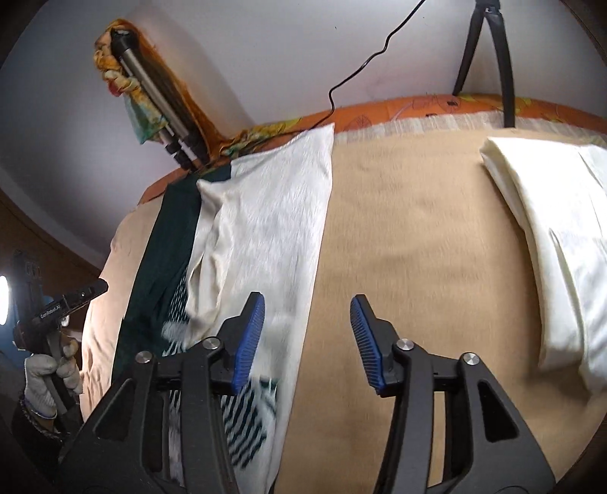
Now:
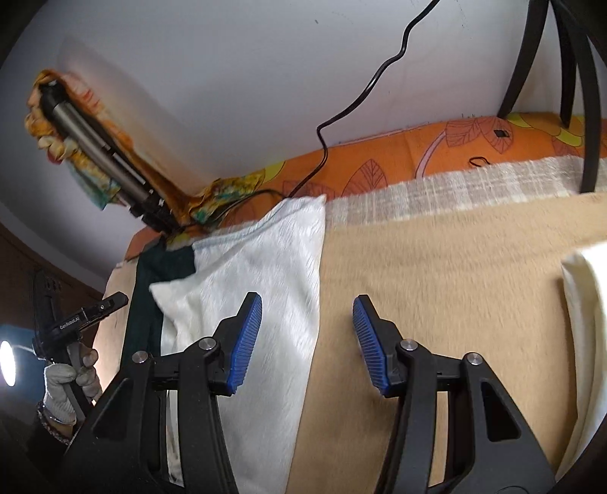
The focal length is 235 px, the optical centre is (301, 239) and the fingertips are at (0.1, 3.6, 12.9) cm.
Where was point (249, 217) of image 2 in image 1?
[274, 147]
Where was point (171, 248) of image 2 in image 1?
[201, 176]
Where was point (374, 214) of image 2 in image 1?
[363, 138]
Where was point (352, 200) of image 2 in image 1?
[350, 132]
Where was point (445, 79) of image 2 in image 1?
[414, 68]
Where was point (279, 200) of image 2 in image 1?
[298, 133]
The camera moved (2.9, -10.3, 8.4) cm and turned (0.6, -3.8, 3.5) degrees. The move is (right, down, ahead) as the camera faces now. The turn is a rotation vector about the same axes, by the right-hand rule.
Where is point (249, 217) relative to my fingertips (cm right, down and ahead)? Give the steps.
Match in image 1: (274, 147)
Lens distortion: too large to triangulate
Estimated depth: about 23.4 cm
Right of the camera = (x - centre x) * depth / focal length = (249 - 301) * 23.4 / 235 = -5.2 cm
Down from the camera = (y - centre y) * depth / focal length = (217 - 239) * 23.4 / 235 = -2.2 cm
From the fingertips = (right, down, depth) - fingertips = (-5.2, -2.2, 23.4) - (0.1, 3.6, 12.9) = (-5.3, -5.8, 10.5) cm
Would closing now pinch that exact spot? no
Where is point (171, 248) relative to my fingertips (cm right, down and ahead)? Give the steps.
Match in image 1: (201, 176)
Lens distortion: too large to triangulate
Estimated depth: about 28.2 cm
Right of the camera: about -17.7 cm
Down from the camera: about 1.2 cm
From the fingertips = (right, down, depth) - fingertips = (-17.7, 1.2, 28.2) - (0.1, 3.6, 12.9) = (-17.8, -2.4, 15.3) cm
Would closing now pinch that exact spot? no
